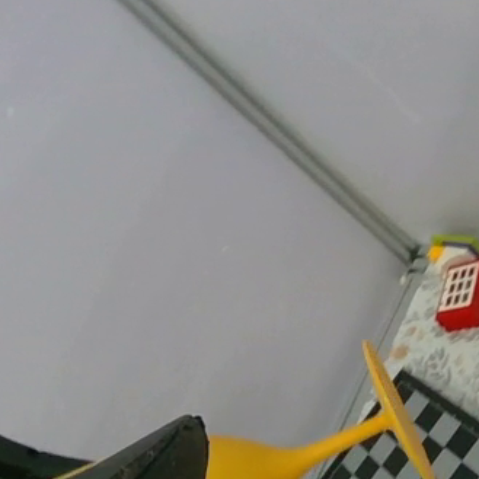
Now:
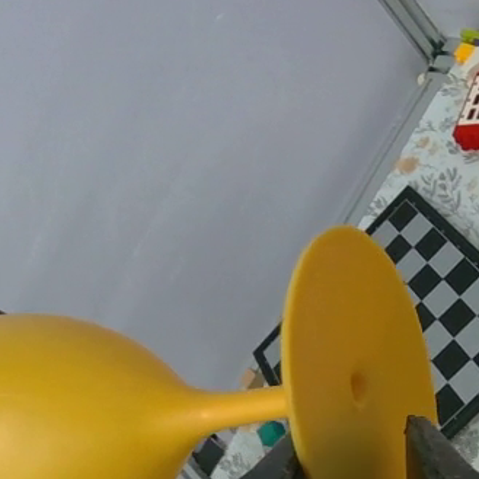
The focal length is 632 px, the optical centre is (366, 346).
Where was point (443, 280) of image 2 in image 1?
[444, 448]
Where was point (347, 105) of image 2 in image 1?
[340, 308]
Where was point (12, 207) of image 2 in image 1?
[46, 424]
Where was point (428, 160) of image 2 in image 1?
[417, 345]
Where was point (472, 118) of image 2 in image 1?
[450, 304]
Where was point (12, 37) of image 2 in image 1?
[53, 282]
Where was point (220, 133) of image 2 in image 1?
[230, 343]
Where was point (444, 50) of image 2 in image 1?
[419, 254]
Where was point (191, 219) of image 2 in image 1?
[207, 421]
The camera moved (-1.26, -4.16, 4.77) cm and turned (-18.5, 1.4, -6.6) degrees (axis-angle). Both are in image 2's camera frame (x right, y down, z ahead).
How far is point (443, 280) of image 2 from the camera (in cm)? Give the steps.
Match in image 1: (444, 448)
Lens distortion: small
Without the rotation = (444, 448) rotated by (18.5, -1.4, 6.6) degrees = (428, 250)
Disparity in y = 250 − 280 = -30 px
Pixels from centre = 250 − 346 = -96 px
Depth = (focal length × move down − pixels from centre × move ahead) / disparity = (632 × (-4.16) − (-96) × 4.77) / (-30) = (-2629.12 − (-457.92)) / (-30) = -2171.2 / (-30) = 72.4 cm
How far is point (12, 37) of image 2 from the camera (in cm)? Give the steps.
Match in image 1: (53, 282)
Lens distortion: too large to triangulate
Depth by eye ≈ 63.5 cm
